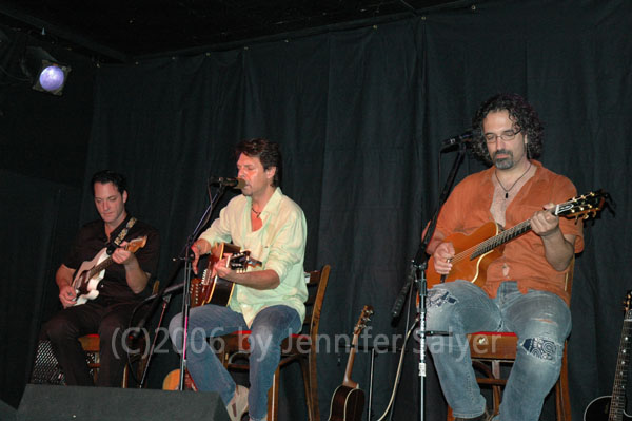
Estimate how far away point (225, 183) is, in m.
3.703
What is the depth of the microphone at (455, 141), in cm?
314.5
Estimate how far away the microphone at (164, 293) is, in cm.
404.7
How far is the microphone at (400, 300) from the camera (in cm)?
290.8
